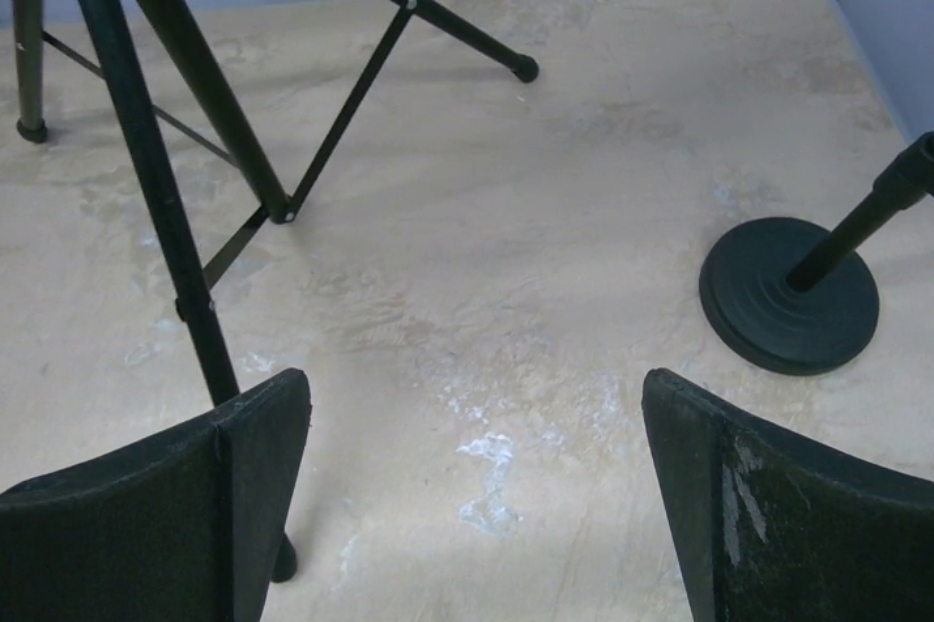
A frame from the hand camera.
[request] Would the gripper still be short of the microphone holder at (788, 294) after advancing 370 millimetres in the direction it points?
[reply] No
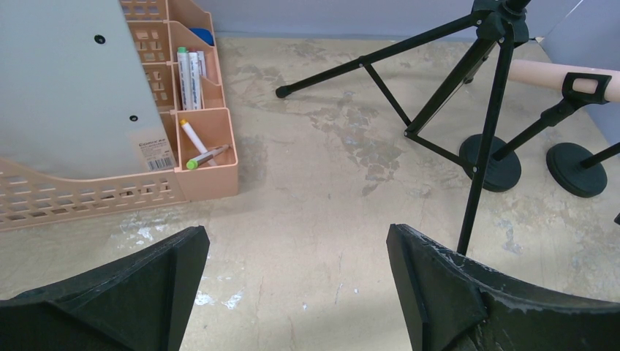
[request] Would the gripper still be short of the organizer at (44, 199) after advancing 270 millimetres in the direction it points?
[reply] No
